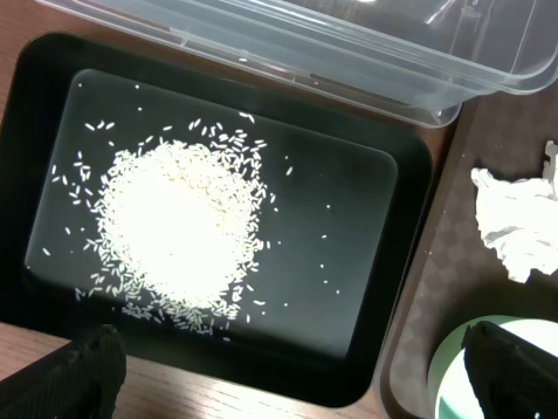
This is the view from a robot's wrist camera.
What's the camera depth reading for point column 508, row 150? Reply in plain English.
Answer: 0.273 m or so.
0.51 m: is point column 227, row 90 farther than that from the camera? Reply YES or NO.
Answer: NO
So how far away from us is point column 220, row 178 in this picture? Reply in plain English.
Answer: Its depth is about 0.276 m.
Given point column 82, row 253 and point column 460, row 399, return the one closer to the camera. Reply in plain English.
Answer: Point column 460, row 399, it seems.
Guess how far point column 291, row 246 is from the lens. Reply in plain English.
Answer: I'd estimate 0.277 m.
Camera-to-point column 481, row 280 range? Reply in plain English.
Answer: Roughly 0.276 m.
